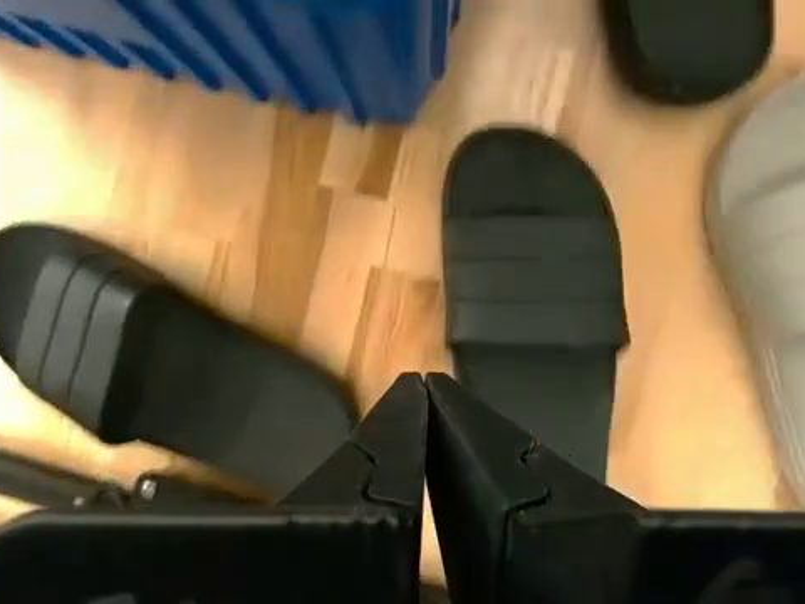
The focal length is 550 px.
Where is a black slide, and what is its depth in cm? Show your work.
Location: (532, 237)
Edge pixels: (448, 308), (622, 298)
Apparent size = √((622 - 448)² + (308 - 298)²) = 174 px
Real size ≈ 9.3 cm
Depth = focal length · real size / apparent size = 550 · 9.3 / 174 = 29.4 cm
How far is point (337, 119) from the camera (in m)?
0.333
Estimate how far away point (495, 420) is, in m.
0.082
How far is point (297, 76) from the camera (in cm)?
27.6
